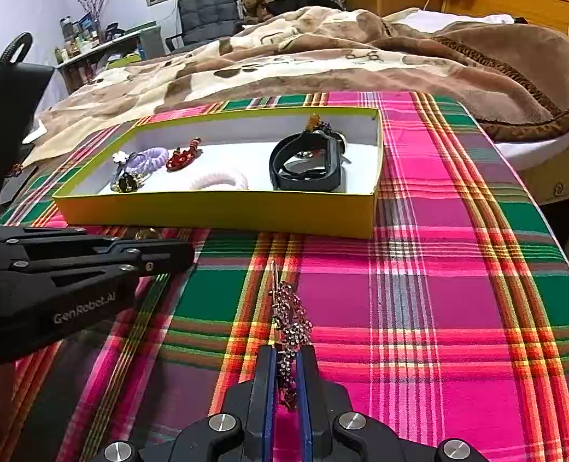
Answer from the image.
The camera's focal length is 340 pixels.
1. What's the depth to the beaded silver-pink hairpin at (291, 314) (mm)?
The beaded silver-pink hairpin at (291, 314) sits about 140 mm away.
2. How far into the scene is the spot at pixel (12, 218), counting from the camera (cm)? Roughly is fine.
Close to 33 cm.
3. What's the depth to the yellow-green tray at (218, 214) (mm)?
222 mm.
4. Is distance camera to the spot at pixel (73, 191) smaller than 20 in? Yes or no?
yes
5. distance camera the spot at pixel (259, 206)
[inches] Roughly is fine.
Close to 8 in.
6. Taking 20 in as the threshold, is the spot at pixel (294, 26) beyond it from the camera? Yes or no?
yes
